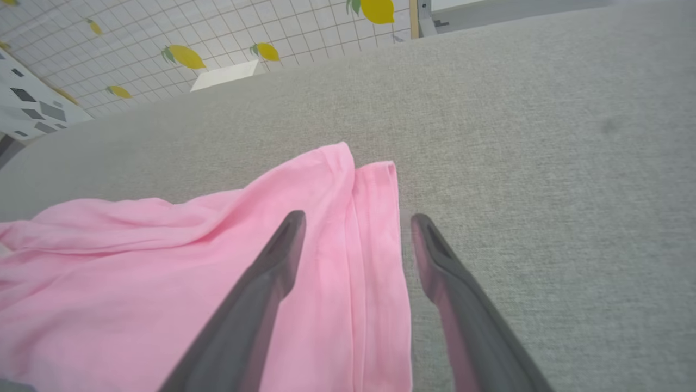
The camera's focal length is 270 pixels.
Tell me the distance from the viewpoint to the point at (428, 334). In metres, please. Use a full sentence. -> Along the camera's viewing axis, the point at (428, 334) is 0.13 metres out.
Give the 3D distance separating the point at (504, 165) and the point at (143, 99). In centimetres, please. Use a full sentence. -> The actual distance between the point at (504, 165) and the point at (143, 99) is close to 118 centimetres.
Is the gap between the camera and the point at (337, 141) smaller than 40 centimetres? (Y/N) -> Y
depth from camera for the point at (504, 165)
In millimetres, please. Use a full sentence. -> From the lens, the point at (504, 165) is about 170 millimetres away.
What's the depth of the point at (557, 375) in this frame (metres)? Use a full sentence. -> The camera sees the point at (557, 375) at a depth of 0.11 metres.
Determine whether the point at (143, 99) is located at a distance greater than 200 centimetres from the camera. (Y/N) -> N
